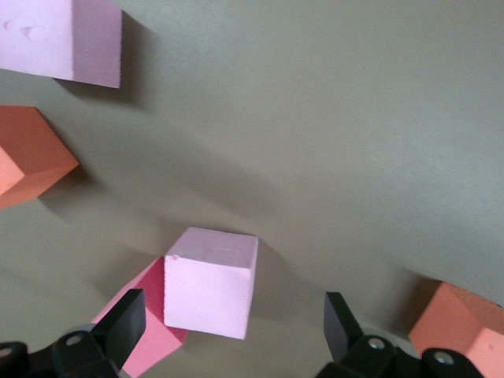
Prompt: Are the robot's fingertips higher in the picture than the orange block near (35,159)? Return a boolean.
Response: False.

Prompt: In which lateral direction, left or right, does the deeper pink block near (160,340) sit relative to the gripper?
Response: Left!

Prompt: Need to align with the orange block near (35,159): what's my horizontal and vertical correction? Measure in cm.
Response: Jog 15.8 centimetres left and 8.1 centimetres up.

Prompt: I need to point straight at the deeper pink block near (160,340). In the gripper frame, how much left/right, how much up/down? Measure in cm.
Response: Shift 6.4 centimetres left and 6.0 centimetres down.

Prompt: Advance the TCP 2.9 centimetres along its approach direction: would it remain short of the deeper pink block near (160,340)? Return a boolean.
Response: true

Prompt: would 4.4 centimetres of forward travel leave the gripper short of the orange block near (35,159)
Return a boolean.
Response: true

